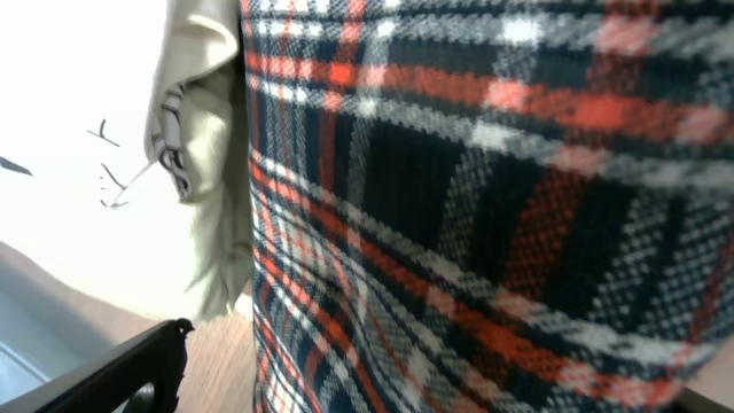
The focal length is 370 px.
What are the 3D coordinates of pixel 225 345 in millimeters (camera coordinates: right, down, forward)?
(-98, 95, 253)

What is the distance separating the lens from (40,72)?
11.9 centimetres

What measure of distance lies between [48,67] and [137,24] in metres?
0.036

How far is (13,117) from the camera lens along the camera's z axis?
0.127 m

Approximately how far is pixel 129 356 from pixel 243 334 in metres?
0.186

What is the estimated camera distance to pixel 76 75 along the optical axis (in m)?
0.116

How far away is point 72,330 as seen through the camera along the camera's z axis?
288 millimetres

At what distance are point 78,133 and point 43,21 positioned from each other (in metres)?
0.034

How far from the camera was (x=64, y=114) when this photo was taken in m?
0.121

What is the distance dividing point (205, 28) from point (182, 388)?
262 millimetres

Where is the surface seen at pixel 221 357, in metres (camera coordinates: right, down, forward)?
(-0.102, 0.104, 0.256)

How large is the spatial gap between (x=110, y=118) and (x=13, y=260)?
0.922 feet

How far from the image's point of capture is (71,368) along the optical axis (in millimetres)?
273

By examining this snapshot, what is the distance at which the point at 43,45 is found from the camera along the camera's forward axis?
11.6cm

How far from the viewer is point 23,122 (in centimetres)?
12.7

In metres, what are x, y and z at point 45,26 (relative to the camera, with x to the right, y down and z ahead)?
(-0.100, -0.056, 0.114)

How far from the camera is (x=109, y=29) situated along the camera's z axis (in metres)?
0.111
